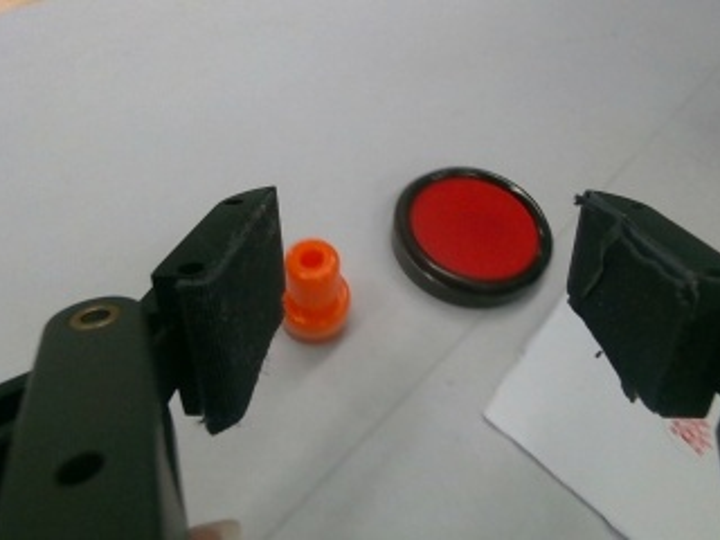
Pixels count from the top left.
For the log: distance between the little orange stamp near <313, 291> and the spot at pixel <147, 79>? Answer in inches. 6.6 in
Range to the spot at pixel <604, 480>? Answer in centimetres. 15.9 cm
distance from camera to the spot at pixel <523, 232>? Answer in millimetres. 203 mm
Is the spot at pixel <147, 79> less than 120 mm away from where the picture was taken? No
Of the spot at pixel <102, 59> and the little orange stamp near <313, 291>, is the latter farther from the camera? No
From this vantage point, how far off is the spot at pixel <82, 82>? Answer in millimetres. 249 mm
